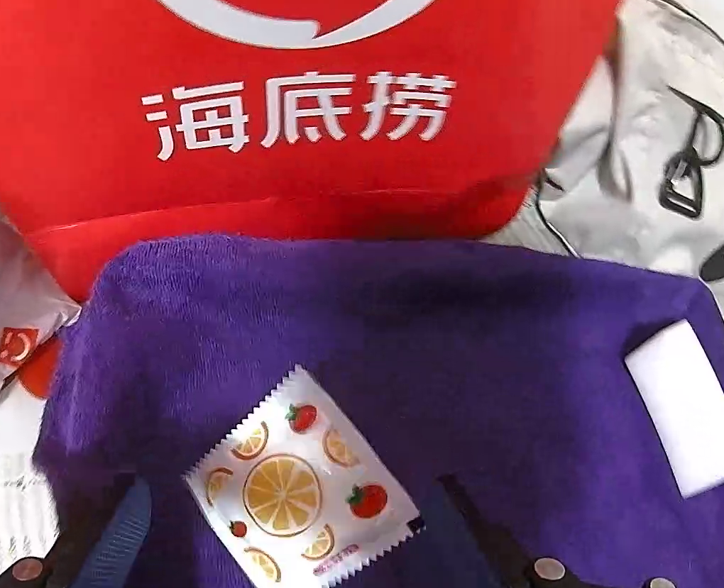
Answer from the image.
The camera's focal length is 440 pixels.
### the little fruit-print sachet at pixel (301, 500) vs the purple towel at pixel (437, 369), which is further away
purple towel

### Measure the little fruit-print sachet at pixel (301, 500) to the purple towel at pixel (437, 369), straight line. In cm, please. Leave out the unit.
7.7

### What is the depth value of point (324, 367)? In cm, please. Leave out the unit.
17.0

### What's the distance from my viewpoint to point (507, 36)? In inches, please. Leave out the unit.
4.6

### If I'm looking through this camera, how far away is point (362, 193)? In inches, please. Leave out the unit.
6.5

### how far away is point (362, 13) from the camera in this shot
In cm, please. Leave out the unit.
10.2

